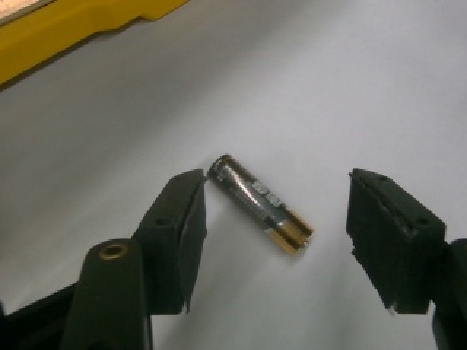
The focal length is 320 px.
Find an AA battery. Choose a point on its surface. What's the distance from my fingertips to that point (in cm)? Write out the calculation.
Where the fingertips would meet: pixel (273, 196), depth ≈ 11.4 cm
AA battery: pixel (261, 203), depth ≈ 13.0 cm
Ahead = object depth - fingertip depth = 13.0 - 11.4 = 1.6 cm
Right of the fingertips ≈ -0.3 cm
Down from the fingertips ≈ 0.4 cm
Distance = sqrt(ahead^2 + right^2 + down^2) = sqrt(1.6^2 + (-0.3)^2 + 0.4^2) = 1.7 cm
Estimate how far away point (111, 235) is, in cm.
12.6
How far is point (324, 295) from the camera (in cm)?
12.7
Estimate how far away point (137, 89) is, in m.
0.156
